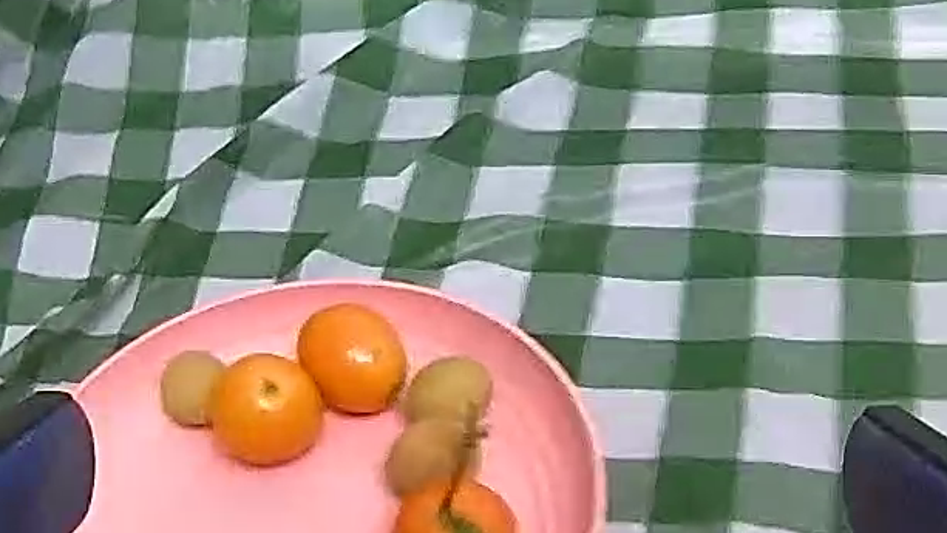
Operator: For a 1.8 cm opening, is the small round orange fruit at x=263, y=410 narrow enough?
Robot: nope
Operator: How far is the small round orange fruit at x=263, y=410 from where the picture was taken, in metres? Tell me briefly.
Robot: The small round orange fruit at x=263, y=410 is at a depth of 0.376 m.
